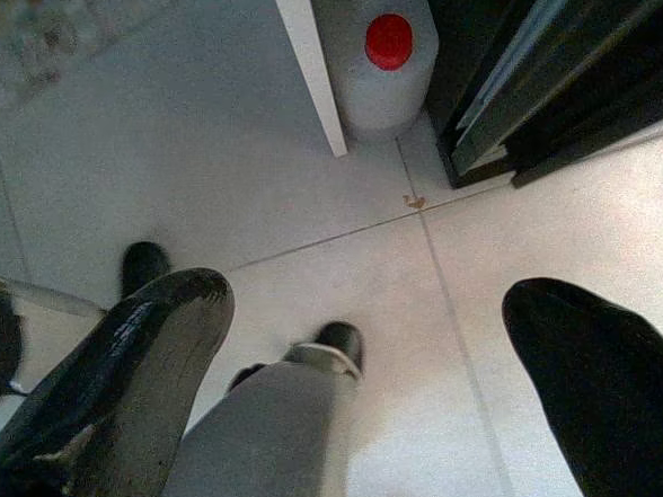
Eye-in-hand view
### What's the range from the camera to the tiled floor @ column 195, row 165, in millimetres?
627 mm

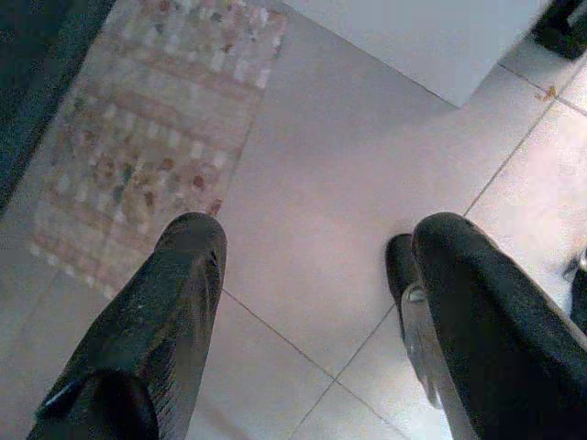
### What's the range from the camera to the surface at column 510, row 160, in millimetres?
564 mm

